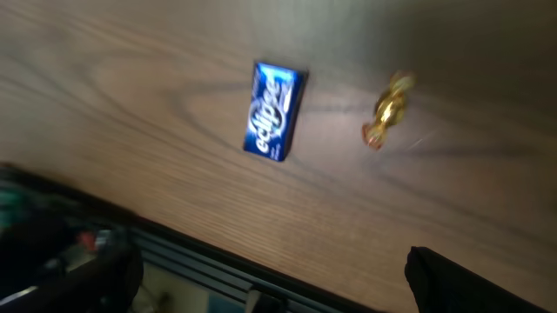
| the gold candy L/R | right |
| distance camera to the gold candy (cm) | 20.8 |
